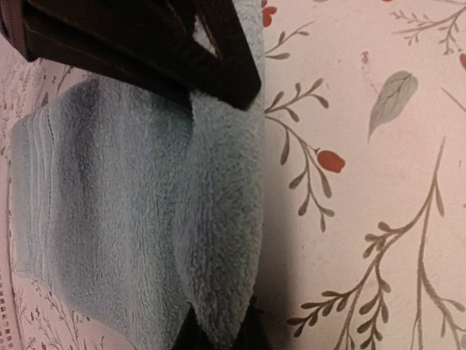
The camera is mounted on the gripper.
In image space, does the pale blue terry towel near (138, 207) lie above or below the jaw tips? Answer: Above
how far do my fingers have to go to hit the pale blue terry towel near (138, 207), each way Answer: Left 41 mm, then up 18 mm, then forward 43 mm
